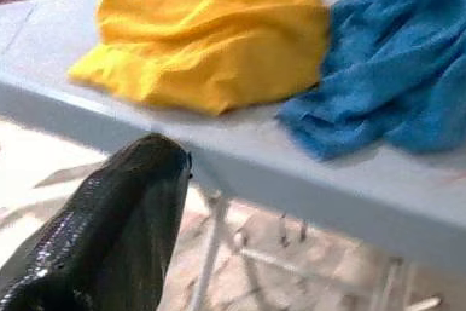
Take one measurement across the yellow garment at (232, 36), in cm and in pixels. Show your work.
Physical size ~ 22.3 cm
Endpoints: (73, 65), (329, 19)
Apparent size = sqrt((329 - 73)**2 + (65 - 19)**2) = 260 px
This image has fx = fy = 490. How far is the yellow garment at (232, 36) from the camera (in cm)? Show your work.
Depth = focal length * physical size / apparent size = 490 * 22.3 / 260 = 42.0 cm
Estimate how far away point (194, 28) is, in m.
0.410
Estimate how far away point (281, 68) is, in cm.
40.1
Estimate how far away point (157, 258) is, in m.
0.079
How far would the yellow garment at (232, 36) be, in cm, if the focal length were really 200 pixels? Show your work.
Depth = focal length * physical size / apparent size = 200 * 22.3 / 260 = 17.2 cm
